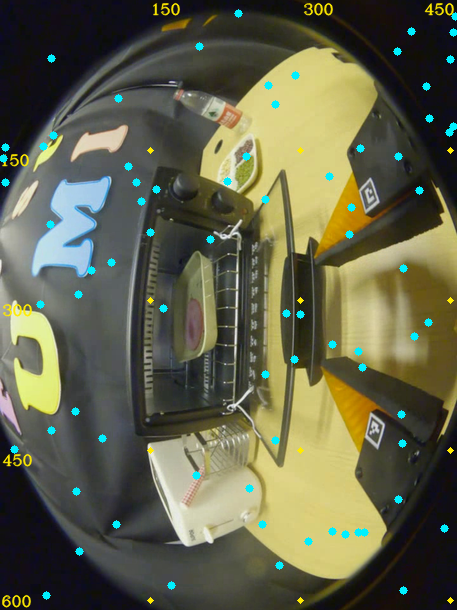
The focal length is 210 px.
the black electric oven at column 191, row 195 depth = 0.243 meters
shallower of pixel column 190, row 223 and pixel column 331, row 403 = Pixel column 331, row 403
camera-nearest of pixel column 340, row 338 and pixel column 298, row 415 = Pixel column 340, row 338
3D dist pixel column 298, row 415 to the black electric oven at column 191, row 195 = 0.337 meters
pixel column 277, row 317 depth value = 0.281 meters
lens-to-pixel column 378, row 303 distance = 0.147 meters
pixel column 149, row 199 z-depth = 0.216 meters
